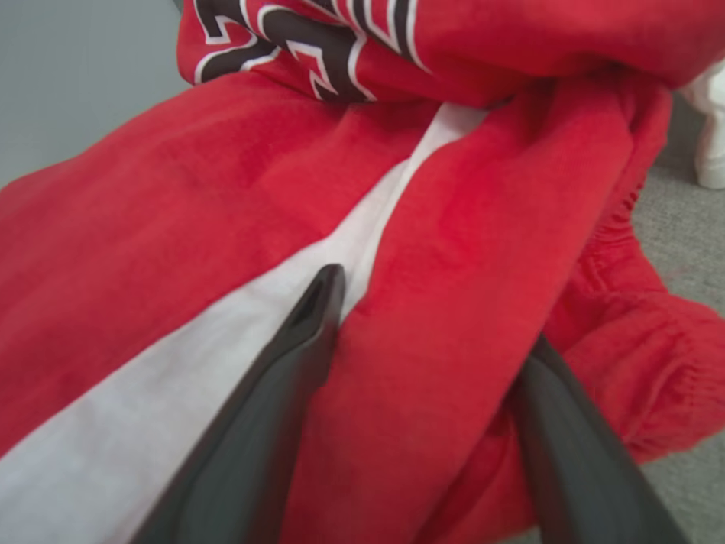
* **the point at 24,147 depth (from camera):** 42.6cm
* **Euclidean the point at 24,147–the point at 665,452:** 59.4cm
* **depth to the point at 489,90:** 8.9cm
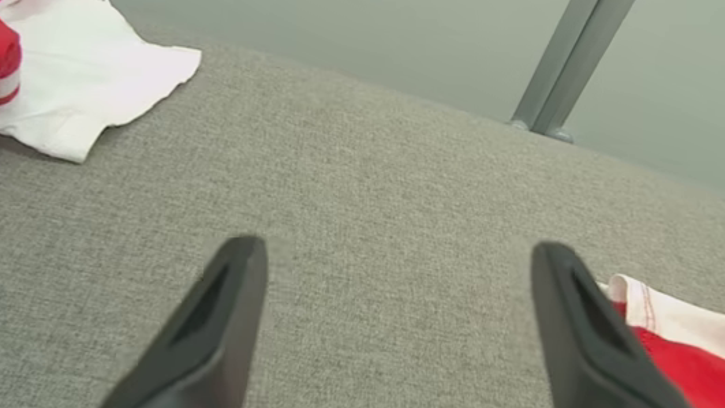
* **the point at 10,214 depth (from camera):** 24.0cm
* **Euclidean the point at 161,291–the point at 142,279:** 0.9cm
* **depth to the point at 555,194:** 38.2cm
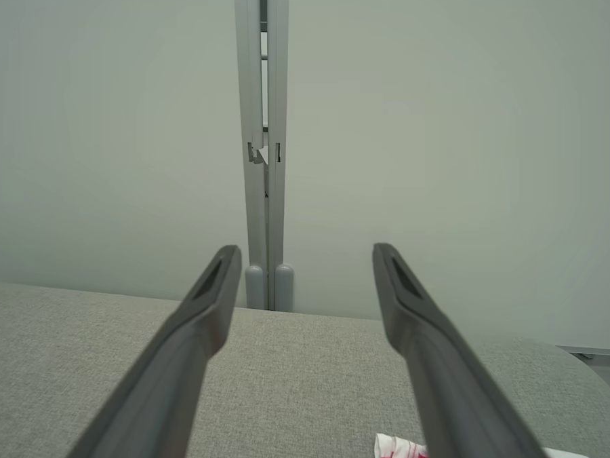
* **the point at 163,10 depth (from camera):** 45.3cm
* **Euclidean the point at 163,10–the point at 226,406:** 50.7cm
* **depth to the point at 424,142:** 52.6cm
